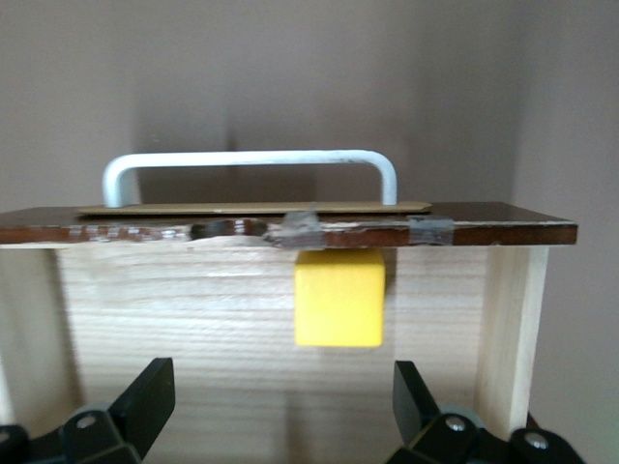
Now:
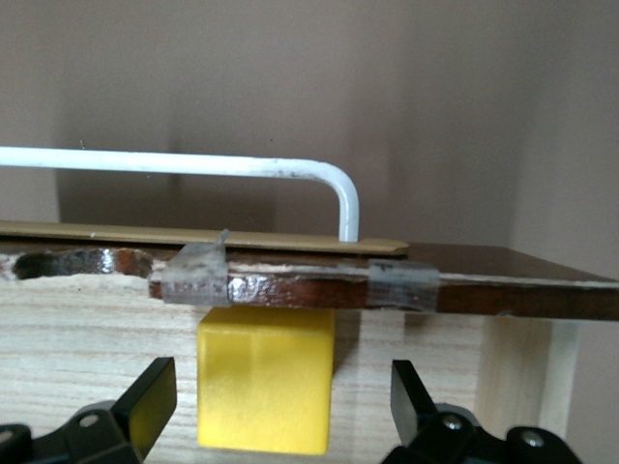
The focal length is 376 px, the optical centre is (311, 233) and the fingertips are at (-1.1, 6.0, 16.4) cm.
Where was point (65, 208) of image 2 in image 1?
[145, 190]
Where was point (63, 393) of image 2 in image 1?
[183, 326]
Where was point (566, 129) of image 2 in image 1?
[557, 103]
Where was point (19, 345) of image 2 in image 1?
[151, 293]
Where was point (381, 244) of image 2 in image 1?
[413, 205]
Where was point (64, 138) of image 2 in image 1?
[139, 133]
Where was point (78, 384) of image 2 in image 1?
[194, 318]
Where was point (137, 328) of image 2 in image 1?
[234, 276]
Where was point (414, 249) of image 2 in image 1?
[435, 207]
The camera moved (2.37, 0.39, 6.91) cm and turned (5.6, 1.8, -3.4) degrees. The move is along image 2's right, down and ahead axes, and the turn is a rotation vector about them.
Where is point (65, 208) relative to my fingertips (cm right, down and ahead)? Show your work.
Match in image 1: (145, 190)
Lens distortion: small
With the camera's turn undone = (145, 190) rotated by (-5.6, -1.8, 3.4) degrees = (134, 216)
Disparity in x = 134 − 65 = 69 px
Pixels from centre = 134 − 311 = -177 px
Depth = (focal length × move right − pixels from centre × move ahead) / disparity = (376 × 2.37 − (-177) × 6.91) / 69 = (891.12 − (-1223.07)) / 69 = 2114.19 / 69 = 30.6 cm
Right of the camera ≈ -20.3 cm
Down from the camera ≈ -2.1 cm
From the fingertips = (right, down, depth) − fingertips = (-20.3, -2.1, 30.6) − (-1.1, 6.0, 16.4) = (-19.2, -8.1, 14.2) cm
Between the fingers? no
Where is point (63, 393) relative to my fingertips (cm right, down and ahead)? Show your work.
Match in image 1: (183, 326)
Lens distortion: small
With the camera's turn undone = (183, 326) rotated by (-5.6, -1.8, 3.4) degrees = (159, 359)
Disparity in x = 159 − 63 = 96 px
Pixels from centre = 159 − 311 = -152 px
Depth = (focal length × move right − pixels from centre × move ahead) / disparity = (376 × 2.37 − (-152) × 6.91) / 96 = (891.12 − (-1050.32)) / 96 = 1941.44 / 96 = 20.2 cm
Right of the camera ≈ -13.6 cm
Down from the camera ≈ 8.8 cm
From the fingertips = (right, down, depth) − fingertips = (-13.6, 8.8, 20.2) − (-1.1, 6.0, 16.4) = (-12.5, 2.8, 3.8) cm
Between the fingers? no
